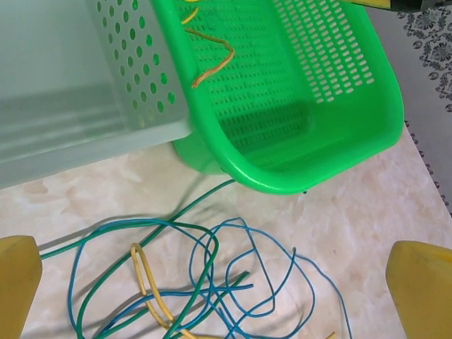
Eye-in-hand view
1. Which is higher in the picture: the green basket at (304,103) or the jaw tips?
The green basket at (304,103)
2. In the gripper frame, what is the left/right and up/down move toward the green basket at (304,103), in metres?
0.109 meters to the right; 0.086 meters down
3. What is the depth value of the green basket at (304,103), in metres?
0.420 meters
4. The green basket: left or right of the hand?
Right
